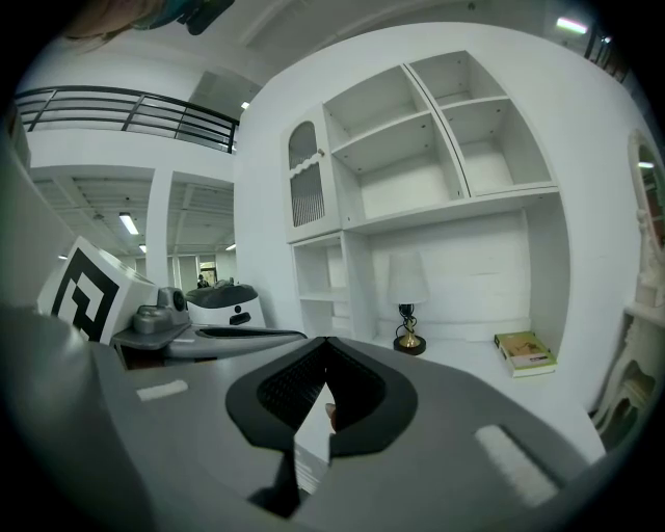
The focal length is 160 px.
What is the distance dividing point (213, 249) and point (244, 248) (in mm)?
4539

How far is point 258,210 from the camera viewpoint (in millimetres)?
1345

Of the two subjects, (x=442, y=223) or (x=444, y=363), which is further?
(x=442, y=223)

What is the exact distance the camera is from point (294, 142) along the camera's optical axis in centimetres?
65.2

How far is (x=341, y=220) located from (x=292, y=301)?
78.8 centimetres

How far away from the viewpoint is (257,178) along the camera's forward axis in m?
1.353

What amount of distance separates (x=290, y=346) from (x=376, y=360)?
0.171ft

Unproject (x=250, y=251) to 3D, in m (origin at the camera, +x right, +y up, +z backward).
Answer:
(-0.782, 0.100, -1.463)

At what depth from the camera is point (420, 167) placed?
56.2 centimetres

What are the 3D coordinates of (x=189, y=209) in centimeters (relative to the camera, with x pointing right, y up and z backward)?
(-257.4, 96.9, -224.0)

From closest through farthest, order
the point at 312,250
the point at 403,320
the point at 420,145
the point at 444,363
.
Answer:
the point at 444,363, the point at 420,145, the point at 403,320, the point at 312,250

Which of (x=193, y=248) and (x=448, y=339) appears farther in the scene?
(x=193, y=248)

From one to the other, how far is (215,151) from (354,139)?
210.6cm

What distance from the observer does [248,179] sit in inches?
57.70

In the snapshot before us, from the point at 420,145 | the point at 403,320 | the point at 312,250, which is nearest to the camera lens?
the point at 420,145

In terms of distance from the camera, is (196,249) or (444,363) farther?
(196,249)

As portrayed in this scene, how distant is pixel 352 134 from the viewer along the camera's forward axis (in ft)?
2.351

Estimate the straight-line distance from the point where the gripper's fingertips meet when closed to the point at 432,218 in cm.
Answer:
56.2

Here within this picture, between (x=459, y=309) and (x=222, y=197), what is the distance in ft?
10.558

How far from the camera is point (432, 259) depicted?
57.8 cm

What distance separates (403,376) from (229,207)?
11.456ft

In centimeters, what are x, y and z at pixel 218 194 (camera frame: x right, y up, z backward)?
(-182.1, 110.4, -215.0)

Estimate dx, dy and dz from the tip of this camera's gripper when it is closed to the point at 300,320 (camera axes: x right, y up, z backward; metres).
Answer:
(-0.127, -0.218, -0.590)

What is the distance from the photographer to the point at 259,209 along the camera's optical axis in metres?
1.331

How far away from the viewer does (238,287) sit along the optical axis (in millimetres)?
1033

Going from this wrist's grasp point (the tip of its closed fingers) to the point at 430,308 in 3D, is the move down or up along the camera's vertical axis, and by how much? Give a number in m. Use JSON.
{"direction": "down", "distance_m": 0.142}

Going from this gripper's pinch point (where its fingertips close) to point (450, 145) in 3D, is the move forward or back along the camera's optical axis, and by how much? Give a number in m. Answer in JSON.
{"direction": "forward", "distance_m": 0.209}
